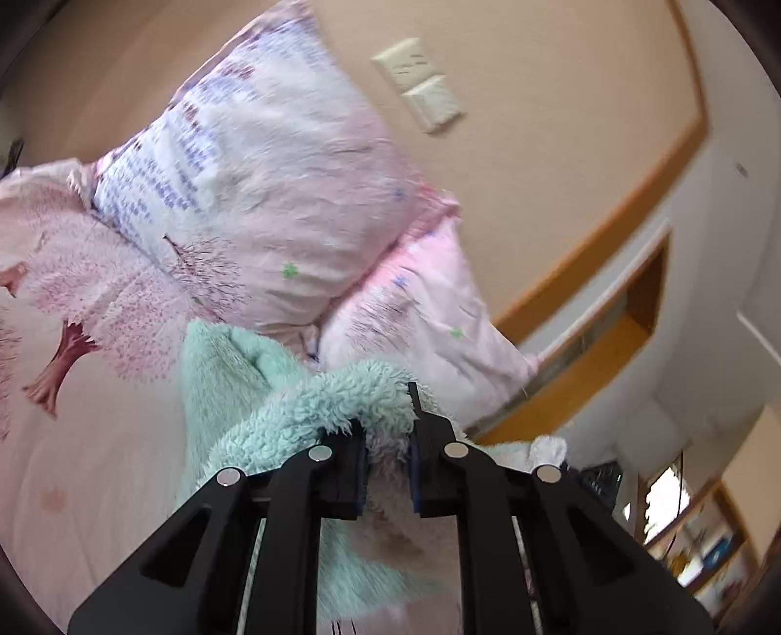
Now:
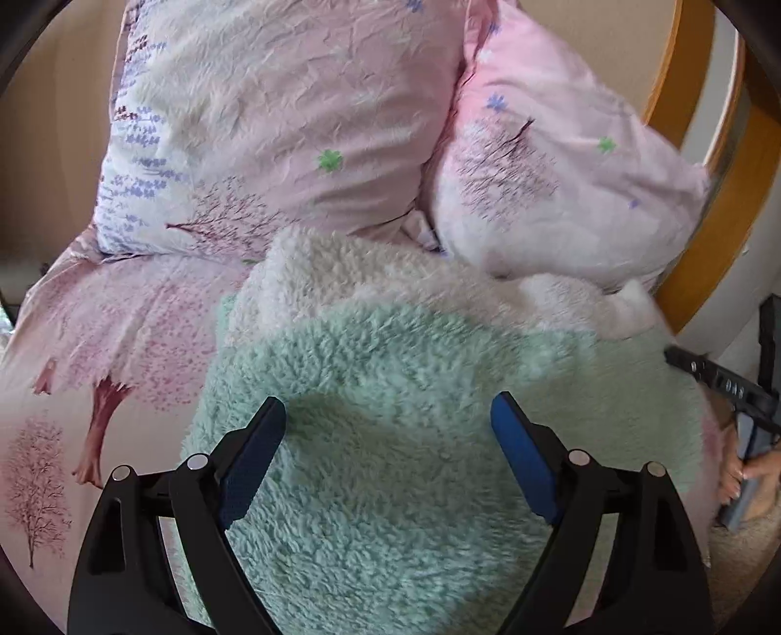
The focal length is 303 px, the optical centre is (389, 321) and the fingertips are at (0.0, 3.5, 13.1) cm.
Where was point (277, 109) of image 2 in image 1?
[283, 217]
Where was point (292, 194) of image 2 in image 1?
[257, 278]
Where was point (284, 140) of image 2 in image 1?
[274, 240]
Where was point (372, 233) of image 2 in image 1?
[284, 329]
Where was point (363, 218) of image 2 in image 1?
[286, 316]
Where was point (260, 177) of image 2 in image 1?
[247, 254]
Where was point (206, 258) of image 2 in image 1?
[169, 278]
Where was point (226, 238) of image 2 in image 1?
[199, 278]
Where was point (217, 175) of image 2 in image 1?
[222, 233]
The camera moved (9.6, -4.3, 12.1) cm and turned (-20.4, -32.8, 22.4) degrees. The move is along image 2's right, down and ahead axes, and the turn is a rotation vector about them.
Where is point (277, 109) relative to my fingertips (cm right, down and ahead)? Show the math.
Match in image 1: (283, 217)
Lens distortion: too large to triangulate
Depth ≈ 21.0 cm
Right of the camera ≈ -10.1 cm
Down from the camera ≈ -19.1 cm
Offset = (right, down, depth) − fingertips = (-10.1, -19.1, 21.0) − (0.0, 3.5, 13.1) = (-10.1, -22.6, 7.9) cm
Would the fingertips close on that exact spot? no
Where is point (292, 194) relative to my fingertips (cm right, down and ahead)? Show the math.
Match in image 1: (257, 278)
Lens distortion: noticeable, but triangulation still works here
Corrected for the turn = (257, 278) rotated by (20.4, 32.8, -22.4) degrees = (404, 189)
Disparity in x = 404 − 292 = 112 px
Pixels from centre = 404 − 389 = 15 px
Depth = (focal length × move right − pixels from centre × move ahead) / disparity = (303 × 9.6 − 15 × 12.1) / 112 = (2908.8 − 181.5) / 112 = 2727.3 / 112 = 24.4 cm
Right of the camera ≈ -8.6 cm
Down from the camera ≈ -11.3 cm
Offset = (right, down, depth) − fingertips = (-8.6, -11.3, 24.4) − (0.0, 3.5, 13.1) = (-8.6, -14.8, 11.3) cm
Would the fingertips close on that exact spot? no
